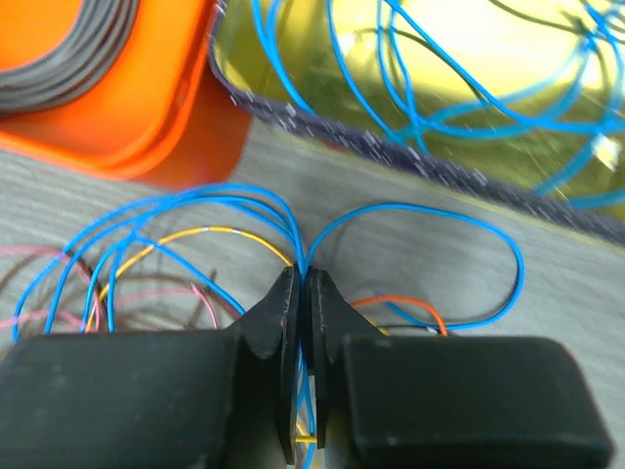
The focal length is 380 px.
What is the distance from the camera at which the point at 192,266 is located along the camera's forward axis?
160 millimetres

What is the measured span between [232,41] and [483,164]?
0.098 m

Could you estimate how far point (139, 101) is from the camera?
160mm

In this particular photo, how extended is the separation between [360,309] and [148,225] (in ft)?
0.314

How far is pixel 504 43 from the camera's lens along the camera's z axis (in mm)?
140

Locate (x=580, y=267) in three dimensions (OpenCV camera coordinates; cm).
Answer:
(10.1, 1.3, 14.3)

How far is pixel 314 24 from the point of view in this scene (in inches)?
5.68

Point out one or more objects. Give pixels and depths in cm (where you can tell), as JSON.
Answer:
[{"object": "grey coil", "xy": [68, 59], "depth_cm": 15.5}, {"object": "blue cable", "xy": [420, 210]}]

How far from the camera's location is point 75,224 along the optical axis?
16.7 centimetres

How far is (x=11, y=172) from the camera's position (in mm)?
170

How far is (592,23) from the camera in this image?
13.6 cm

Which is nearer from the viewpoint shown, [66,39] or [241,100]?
[241,100]

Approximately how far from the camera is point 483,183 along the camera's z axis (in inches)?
3.76

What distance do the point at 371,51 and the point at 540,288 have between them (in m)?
0.111

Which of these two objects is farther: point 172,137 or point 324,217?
point 324,217

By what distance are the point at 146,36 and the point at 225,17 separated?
0.080 meters

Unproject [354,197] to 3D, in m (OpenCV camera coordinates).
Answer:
(0.016, -0.014, 0.153)
